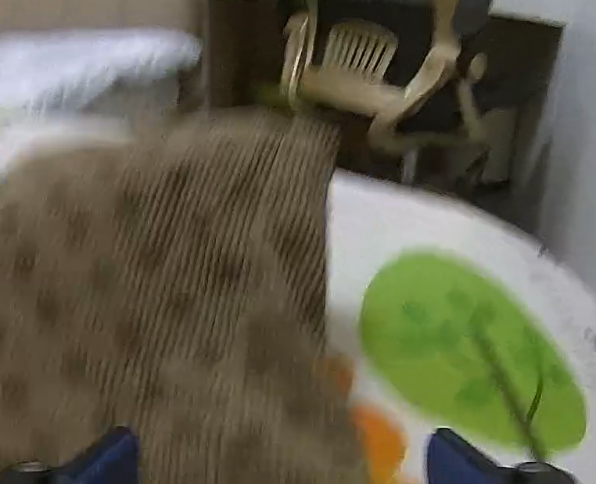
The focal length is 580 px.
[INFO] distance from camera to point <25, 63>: 1064 mm
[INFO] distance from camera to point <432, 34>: 1151 mm
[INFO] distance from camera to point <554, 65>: 1424 mm
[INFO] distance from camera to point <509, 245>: 425 mm
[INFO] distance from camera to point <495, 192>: 1734 mm
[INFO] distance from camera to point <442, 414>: 245 mm
